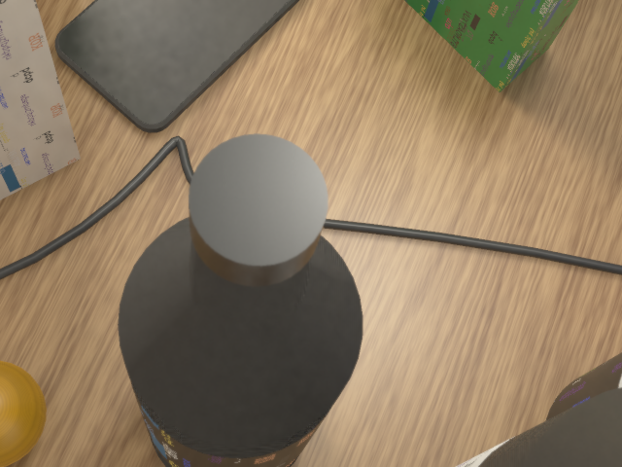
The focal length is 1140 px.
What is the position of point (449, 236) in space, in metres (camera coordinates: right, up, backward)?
(0.069, -0.002, -0.561)

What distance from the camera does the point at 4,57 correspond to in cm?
43.5

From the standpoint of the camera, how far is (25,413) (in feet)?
1.586

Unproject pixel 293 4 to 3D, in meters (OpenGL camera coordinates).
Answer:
(-0.009, 0.119, -0.592)

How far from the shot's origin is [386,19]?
0.599 m

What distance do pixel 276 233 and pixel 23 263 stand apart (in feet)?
1.058

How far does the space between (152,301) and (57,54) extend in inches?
11.13

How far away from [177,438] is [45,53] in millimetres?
170

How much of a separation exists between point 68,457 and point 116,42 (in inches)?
8.08

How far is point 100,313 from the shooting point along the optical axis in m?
0.539

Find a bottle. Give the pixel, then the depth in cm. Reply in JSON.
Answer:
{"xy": [241, 313], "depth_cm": 28.0}

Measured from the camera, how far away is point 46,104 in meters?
0.488

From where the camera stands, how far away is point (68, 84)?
572 millimetres

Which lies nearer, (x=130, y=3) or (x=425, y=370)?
(x=425, y=370)

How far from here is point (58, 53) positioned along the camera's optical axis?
22.43 inches

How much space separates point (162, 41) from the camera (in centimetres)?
57.5
